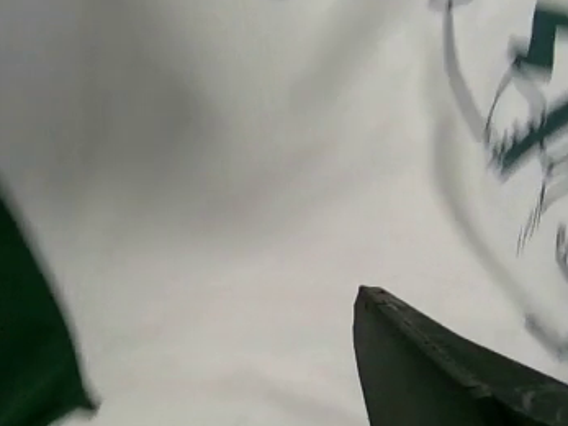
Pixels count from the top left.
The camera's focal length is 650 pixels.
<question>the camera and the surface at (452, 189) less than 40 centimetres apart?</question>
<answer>yes</answer>
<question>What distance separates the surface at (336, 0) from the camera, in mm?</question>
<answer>200 millimetres</answer>
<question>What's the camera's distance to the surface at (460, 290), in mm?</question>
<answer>297 millimetres</answer>
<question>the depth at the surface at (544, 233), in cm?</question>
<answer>28.4 centimetres</answer>
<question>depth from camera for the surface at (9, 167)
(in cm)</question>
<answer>21.0 centimetres</answer>
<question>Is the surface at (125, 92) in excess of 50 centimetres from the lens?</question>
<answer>no</answer>
